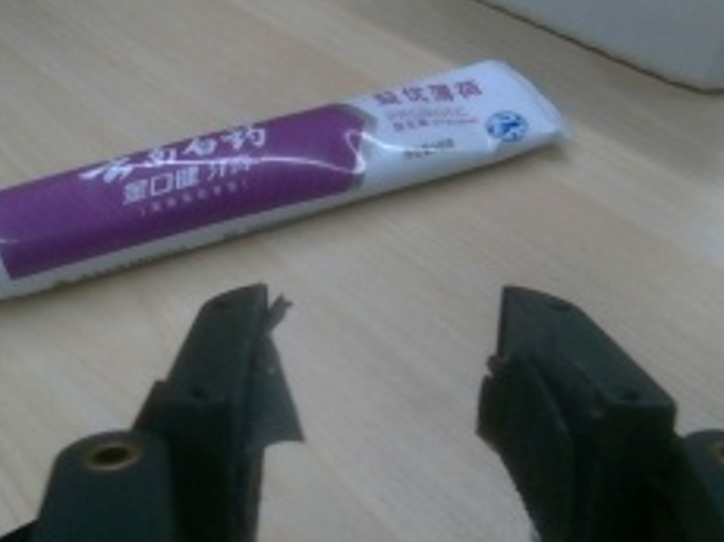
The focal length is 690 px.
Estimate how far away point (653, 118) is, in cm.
22.9
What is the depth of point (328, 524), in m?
0.159
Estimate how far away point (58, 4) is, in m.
0.302
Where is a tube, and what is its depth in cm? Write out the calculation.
Location: (165, 200)
Edge pixels: (218, 132), (245, 233)
Apparent span = √((245 - 218)² + (233 - 132)²) = 105 px
Actual span ≈ 3.0 cm
Depth = focal length · actual span / apparent span = 690 · 3.0 / 105 = 19.7 cm
